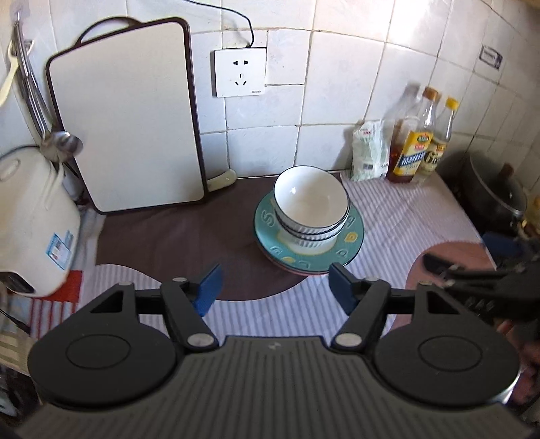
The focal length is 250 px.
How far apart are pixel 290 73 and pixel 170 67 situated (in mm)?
211

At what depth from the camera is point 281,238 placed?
45.5 cm

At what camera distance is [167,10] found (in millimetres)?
273

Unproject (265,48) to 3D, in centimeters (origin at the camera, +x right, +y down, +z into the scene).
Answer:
(-0.9, -27.0, 36.4)

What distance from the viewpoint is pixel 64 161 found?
0.365 m

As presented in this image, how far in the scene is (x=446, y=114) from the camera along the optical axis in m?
0.477

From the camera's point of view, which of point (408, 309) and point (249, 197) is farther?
point (249, 197)

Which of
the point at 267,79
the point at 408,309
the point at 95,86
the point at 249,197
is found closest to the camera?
the point at 408,309

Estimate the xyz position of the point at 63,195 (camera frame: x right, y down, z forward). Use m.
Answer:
(-0.420, -0.028, 0.384)

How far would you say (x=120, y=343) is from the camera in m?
0.052

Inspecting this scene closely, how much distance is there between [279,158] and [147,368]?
21.65 inches

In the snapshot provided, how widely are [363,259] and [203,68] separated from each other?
45.4 centimetres

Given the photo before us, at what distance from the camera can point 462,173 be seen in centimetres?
58.6

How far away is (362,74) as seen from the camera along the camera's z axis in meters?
0.427

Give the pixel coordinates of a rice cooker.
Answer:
(30, 220)

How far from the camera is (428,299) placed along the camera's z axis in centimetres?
8.2

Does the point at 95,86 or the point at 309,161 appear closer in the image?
the point at 95,86

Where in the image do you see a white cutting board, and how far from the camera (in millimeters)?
[128, 118], 368 millimeters

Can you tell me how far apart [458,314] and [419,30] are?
537mm

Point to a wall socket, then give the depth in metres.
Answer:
[240,73], 0.389 metres
